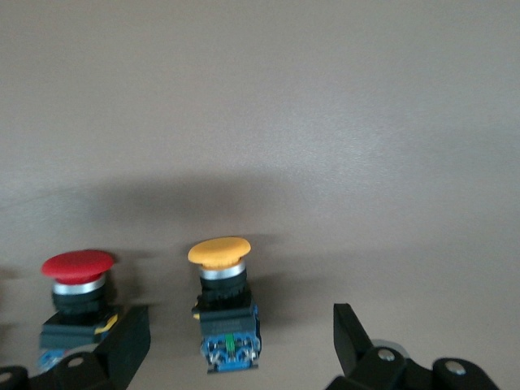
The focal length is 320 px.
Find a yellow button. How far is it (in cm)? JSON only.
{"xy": [225, 305], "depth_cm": 19.6}
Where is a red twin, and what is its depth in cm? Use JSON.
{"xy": [75, 296], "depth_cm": 19.2}
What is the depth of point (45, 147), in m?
0.213
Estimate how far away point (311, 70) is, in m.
0.213
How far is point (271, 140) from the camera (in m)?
0.216
